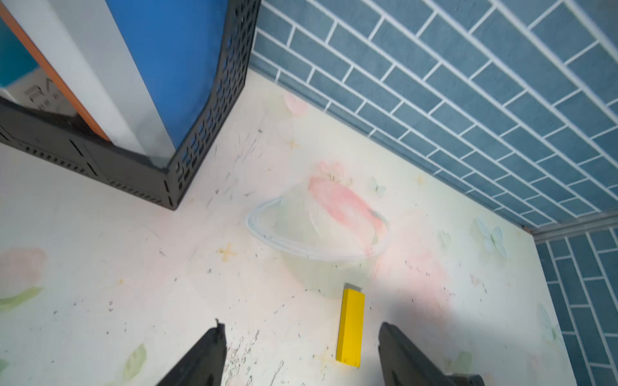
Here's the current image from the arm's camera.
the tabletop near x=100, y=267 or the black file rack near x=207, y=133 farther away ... the black file rack
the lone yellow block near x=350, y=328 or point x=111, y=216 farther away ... the lone yellow block near x=350, y=328
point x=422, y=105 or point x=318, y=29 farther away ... point x=422, y=105
